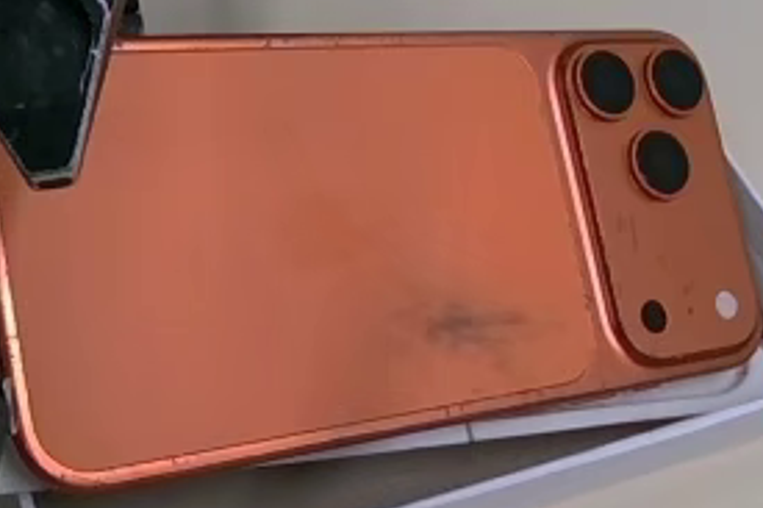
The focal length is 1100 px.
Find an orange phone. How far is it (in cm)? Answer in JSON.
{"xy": [323, 240], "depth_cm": 20.1}
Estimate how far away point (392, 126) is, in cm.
21.2
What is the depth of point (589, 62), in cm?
23.4
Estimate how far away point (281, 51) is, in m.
0.20
